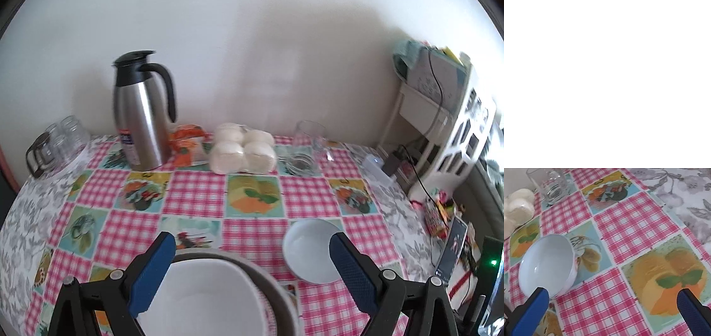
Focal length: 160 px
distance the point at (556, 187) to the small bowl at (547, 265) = 21.0 centimeters
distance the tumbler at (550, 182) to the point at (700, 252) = 35.3 centimeters
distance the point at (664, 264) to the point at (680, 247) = 3.9 centimeters
